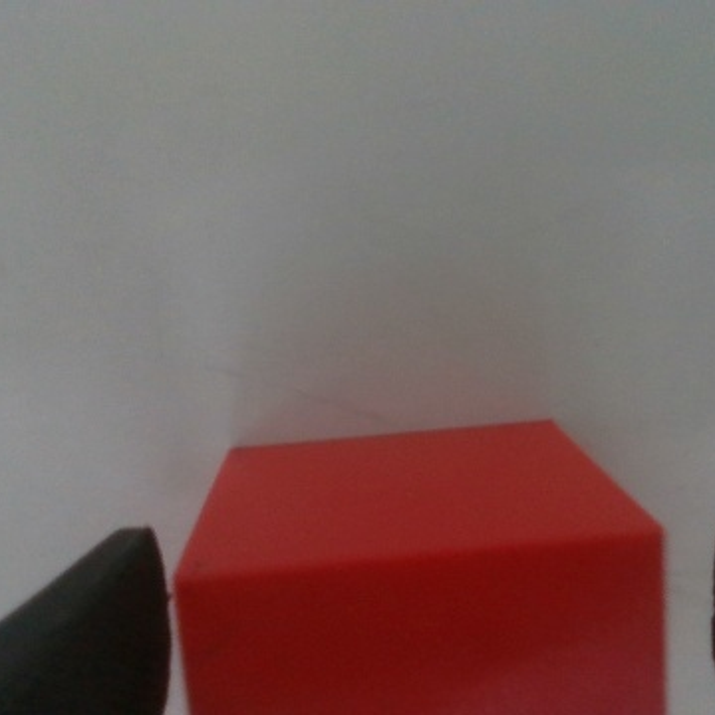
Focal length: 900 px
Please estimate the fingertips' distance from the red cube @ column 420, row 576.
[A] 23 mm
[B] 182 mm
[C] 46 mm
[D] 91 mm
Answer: A
